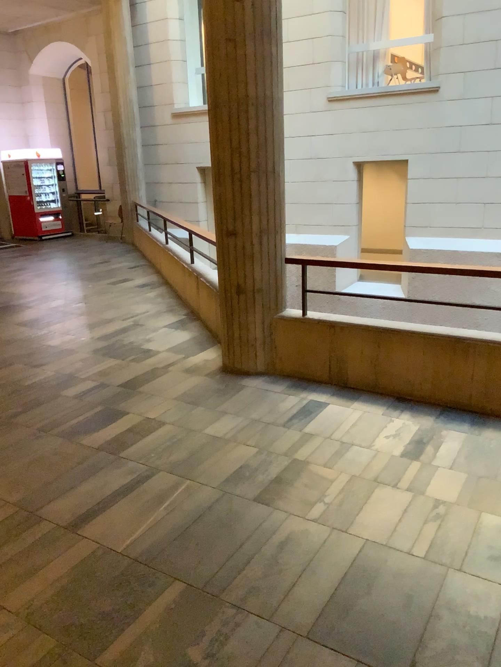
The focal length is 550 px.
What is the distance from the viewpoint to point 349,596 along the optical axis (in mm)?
2109

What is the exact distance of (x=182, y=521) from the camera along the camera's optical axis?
2596 millimetres

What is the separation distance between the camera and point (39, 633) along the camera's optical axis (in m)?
2.00

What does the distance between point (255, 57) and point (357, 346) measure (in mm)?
2087

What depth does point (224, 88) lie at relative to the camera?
12.4 ft

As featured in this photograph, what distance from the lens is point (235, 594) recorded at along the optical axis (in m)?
2.14

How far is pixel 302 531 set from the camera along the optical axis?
2.49 meters

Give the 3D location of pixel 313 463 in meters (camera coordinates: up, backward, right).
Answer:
(-0.76, -3.05, 0.35)

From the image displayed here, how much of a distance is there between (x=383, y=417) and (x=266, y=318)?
1.17 m

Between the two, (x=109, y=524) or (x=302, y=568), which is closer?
(x=302, y=568)

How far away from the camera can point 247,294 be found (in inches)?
163

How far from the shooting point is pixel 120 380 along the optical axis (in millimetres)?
4312

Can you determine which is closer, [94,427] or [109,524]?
[109,524]

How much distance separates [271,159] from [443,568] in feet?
9.29

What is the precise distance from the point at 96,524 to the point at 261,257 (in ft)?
7.22

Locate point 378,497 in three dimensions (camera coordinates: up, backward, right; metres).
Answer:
(-0.84, -2.72, 0.63)

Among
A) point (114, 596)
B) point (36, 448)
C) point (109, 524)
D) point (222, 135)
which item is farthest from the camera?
point (222, 135)

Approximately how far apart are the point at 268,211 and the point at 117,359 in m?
1.85

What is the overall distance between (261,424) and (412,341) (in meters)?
1.18

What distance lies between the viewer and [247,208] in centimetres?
396

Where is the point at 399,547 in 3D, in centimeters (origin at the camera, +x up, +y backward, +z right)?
(-95, -237, 64)

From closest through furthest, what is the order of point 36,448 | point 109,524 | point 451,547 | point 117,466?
1. point 451,547
2. point 109,524
3. point 117,466
4. point 36,448

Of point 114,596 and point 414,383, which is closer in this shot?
point 114,596
